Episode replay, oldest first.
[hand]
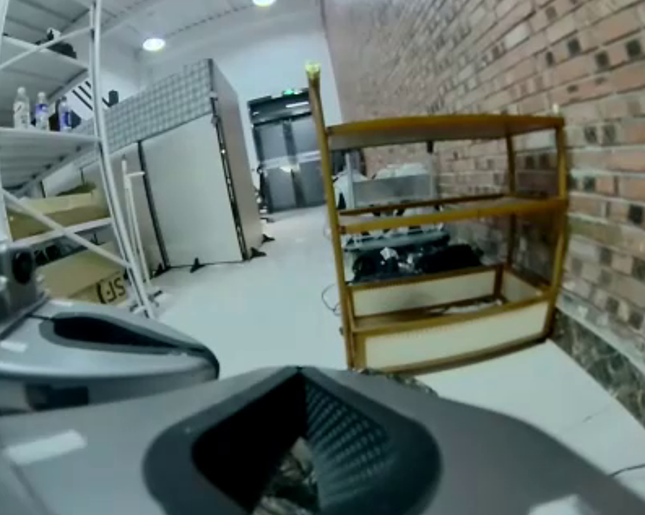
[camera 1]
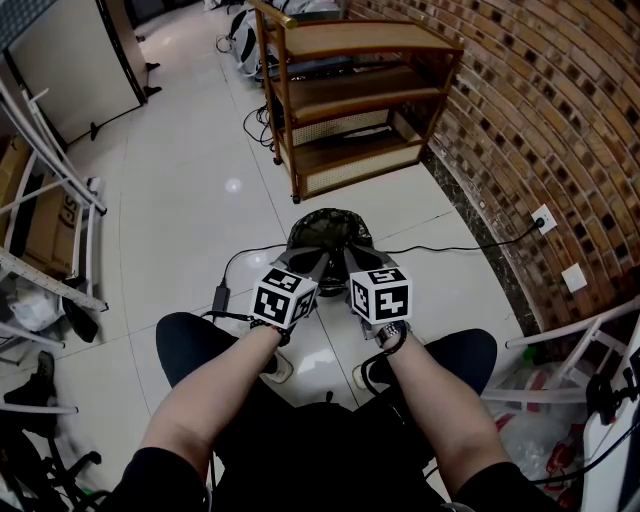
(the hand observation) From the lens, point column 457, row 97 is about 100.2 cm away.
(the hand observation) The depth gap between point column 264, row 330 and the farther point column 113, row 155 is 92.6 cm.
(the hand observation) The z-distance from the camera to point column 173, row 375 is 9.1 cm.
